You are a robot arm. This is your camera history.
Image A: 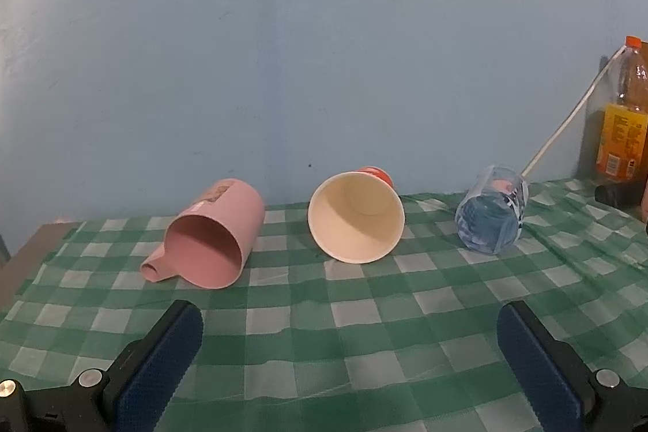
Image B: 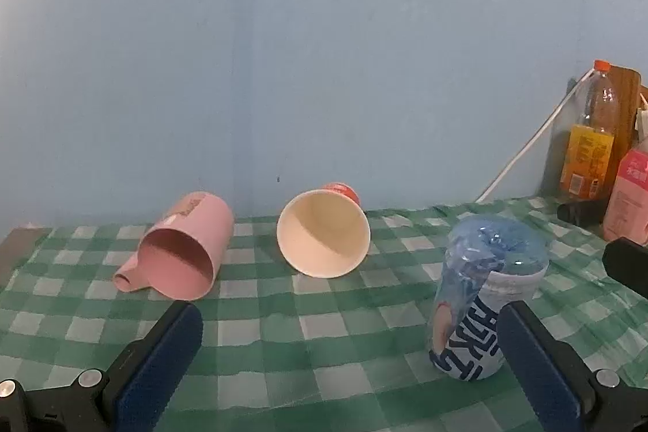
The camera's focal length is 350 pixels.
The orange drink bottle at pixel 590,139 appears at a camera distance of 493 mm.
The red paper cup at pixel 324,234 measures 91 mm across.
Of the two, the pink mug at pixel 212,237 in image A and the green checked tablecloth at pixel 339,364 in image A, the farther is the pink mug.
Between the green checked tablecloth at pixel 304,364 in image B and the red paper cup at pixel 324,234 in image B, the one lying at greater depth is the red paper cup.
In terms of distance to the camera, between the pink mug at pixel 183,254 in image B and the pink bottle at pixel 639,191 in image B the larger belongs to the pink bottle.
